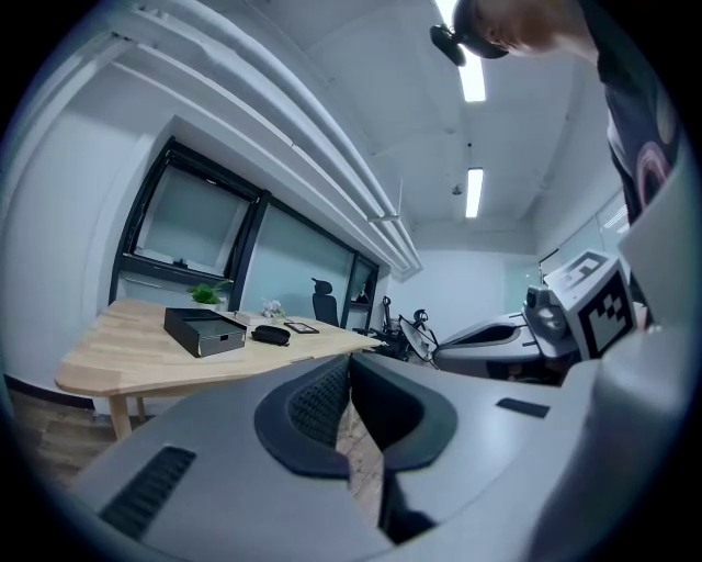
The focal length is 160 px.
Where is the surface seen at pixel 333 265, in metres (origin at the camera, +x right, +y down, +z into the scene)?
(-0.234, -0.170, 2.382)

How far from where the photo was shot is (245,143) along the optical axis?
0.858 m

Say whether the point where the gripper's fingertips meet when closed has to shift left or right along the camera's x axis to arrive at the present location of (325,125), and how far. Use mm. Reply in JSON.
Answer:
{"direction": "left", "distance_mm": 165}

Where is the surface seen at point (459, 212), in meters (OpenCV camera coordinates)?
(2.514, -1.489, 3.281)

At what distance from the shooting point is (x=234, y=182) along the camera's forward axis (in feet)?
3.487

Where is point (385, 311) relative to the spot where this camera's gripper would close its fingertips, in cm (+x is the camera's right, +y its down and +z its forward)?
(63.3, 57.1, 281.0)

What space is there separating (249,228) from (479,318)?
4.262 m

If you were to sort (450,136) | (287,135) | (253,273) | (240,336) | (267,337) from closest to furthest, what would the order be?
(240,336) < (267,337) < (287,135) < (253,273) < (450,136)

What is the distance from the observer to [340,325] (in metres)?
2.565

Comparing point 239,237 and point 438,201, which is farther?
point 438,201

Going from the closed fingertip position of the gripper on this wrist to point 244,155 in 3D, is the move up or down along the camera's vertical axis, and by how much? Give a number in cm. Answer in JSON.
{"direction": "up", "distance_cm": 89.8}

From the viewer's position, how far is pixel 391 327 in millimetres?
2879

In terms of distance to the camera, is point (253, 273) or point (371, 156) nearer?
point (253, 273)

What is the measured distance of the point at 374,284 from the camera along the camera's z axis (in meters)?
3.395

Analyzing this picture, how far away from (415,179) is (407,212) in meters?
1.060

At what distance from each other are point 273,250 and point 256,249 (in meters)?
0.190

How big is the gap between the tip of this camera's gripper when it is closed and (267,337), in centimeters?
67.1

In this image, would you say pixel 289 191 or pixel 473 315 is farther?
pixel 473 315

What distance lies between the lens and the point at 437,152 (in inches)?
78.81

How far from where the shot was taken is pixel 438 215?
3642 millimetres

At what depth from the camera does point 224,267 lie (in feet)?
4.128

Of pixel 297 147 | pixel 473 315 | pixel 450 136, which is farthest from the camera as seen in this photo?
pixel 473 315

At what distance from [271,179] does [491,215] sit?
4447mm

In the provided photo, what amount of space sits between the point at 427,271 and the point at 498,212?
2215mm

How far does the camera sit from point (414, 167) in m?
2.420

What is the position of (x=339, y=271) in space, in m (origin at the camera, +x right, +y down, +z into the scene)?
(-0.163, -0.078, 2.505)

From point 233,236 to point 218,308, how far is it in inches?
25.11
